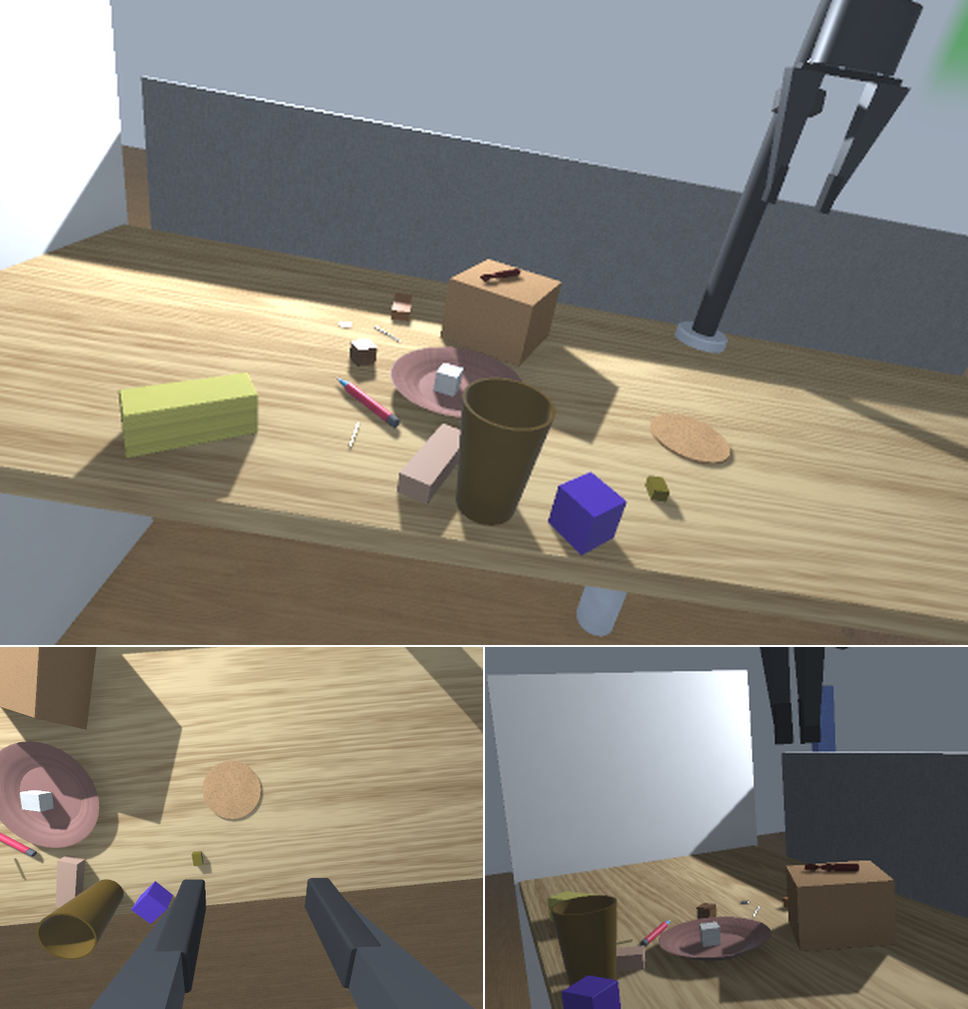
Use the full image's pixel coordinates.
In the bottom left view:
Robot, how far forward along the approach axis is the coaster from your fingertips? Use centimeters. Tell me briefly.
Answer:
Around 30.0 centimetres to go.
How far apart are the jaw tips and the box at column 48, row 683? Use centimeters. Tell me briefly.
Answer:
Around 34.6 centimetres to the box at column 48, row 683.
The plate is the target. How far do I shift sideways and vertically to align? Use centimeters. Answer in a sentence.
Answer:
Shift 31.1 centimetres left and 2.7 centimetres up.
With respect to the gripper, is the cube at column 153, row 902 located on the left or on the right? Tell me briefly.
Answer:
Left for the cube at column 153, row 902.
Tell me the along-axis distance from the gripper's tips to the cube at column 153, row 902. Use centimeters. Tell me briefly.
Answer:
About 25.4 centimetres.
